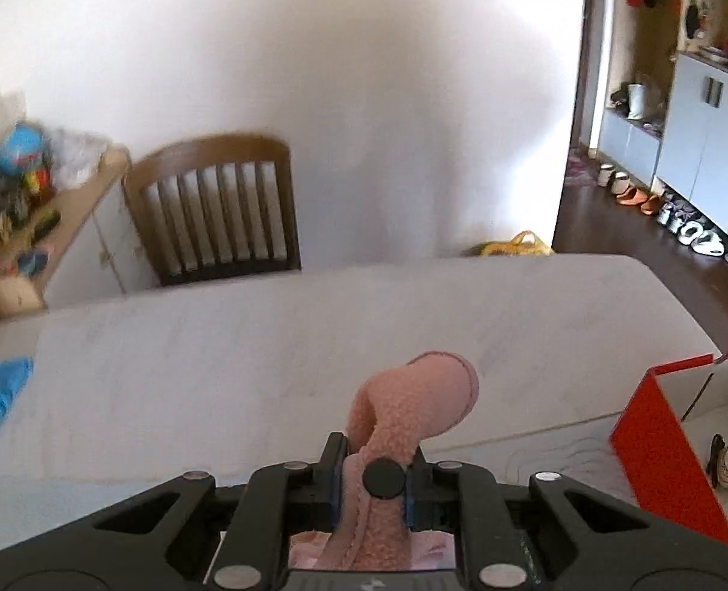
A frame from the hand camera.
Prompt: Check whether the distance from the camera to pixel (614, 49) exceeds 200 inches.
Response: no

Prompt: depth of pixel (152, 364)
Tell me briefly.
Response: 20.5 inches, roughly.

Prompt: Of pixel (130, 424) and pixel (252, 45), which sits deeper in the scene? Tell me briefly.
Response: The more distant is pixel (252, 45).

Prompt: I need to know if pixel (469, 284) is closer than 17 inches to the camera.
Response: no

